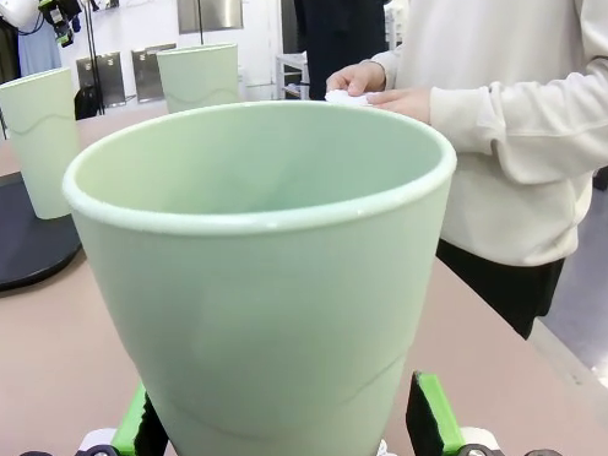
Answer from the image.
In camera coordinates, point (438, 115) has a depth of 46 centimetres.
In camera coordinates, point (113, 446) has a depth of 9 centimetres.
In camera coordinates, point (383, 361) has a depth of 8 centimetres.
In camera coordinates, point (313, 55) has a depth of 222 centimetres.
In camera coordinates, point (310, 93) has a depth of 239 centimetres.
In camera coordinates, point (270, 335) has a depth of 7 centimetres.
